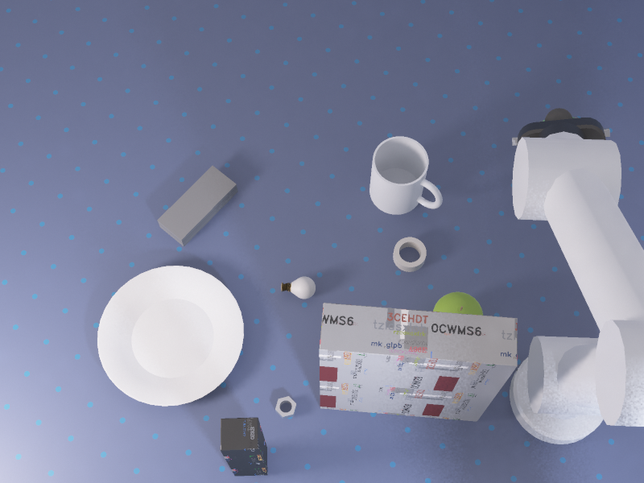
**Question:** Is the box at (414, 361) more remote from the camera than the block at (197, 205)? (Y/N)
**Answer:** N.

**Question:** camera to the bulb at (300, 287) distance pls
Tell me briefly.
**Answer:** It's about 130 cm away.

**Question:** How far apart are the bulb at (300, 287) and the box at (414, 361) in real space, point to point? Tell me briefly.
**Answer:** 33 cm or so.

